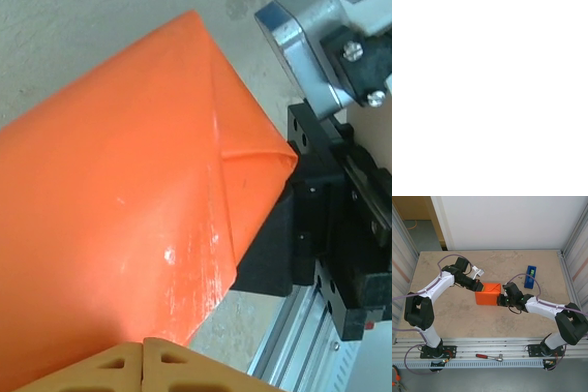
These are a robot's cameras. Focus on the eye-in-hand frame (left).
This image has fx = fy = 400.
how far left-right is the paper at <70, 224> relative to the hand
0.6 inches to the left
